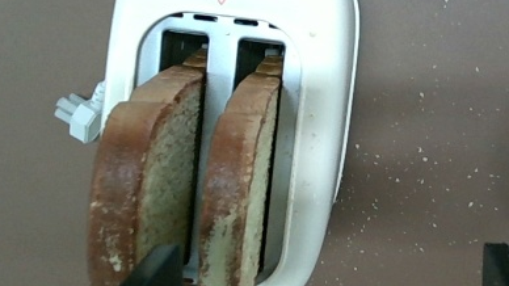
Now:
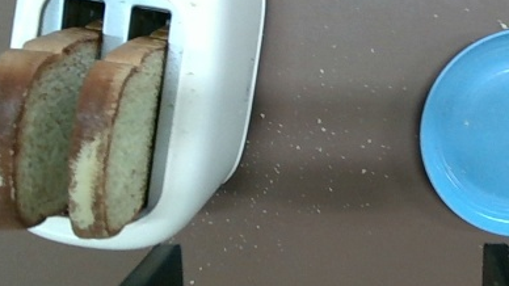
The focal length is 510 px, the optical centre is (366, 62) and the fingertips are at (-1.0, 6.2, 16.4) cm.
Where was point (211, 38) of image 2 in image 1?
[332, 73]
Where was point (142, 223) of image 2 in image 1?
out of view
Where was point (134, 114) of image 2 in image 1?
[258, 171]
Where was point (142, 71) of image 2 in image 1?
[266, 120]
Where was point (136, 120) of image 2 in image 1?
[259, 176]
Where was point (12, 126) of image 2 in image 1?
[131, 199]
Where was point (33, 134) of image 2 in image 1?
[149, 203]
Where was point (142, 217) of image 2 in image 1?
[260, 283]
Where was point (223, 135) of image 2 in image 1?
[335, 179]
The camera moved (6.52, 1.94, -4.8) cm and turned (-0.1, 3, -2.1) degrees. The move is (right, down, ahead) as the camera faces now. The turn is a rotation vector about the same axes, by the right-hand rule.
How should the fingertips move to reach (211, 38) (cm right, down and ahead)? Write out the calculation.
Same point in image 1: (332, 73)
Lens distortion: small
With the camera's turn undone = (332, 73) rotated by (0.1, -3, 2.1) degrees = (305, 70)
Parallax in x = 305 − 211 = 94 px
Pixels from centre = 305 − 366 = -61 px
Depth = (focal length × move right − pixels from centre × move ahead) / parallax = (510 × 6.52 − (-61) × (-4.8)) / 94 = (3325.2 − 292.8) / 94 = 3032.4 / 94 = 32.3 cm
Right of the camera = (x − centre x) × depth / focal length = (211 − 366) × 32.3 / 510 = -9.8 cm
Down from the camera = (y − centre y) × depth / focal length = (38 − 62) × 32.3 / 510 = -1.5 cm
From the fingertips = (right, down, depth) − fingertips = (-9.8, -1.5, 32.3) − (-1.0, 6.2, 16.4) = (-8.8, -7.7, 15.9) cm
Is that point where the fingertips would close? no
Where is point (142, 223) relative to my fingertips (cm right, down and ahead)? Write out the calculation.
Same point in image 1: out of view, so can't triangulate
Depth by eye ≈ 32.3 cm
Right of the camera ≈ -14.3 cm
Down from the camera ≈ 10.3 cm
From the fingertips = (right, down, depth) − fingertips = (-14.3, 10.3, 32.3) − (-1.0, 6.2, 16.4) = (-13.3, 4.1, 15.9) cm
Is that point where the fingertips would close? no
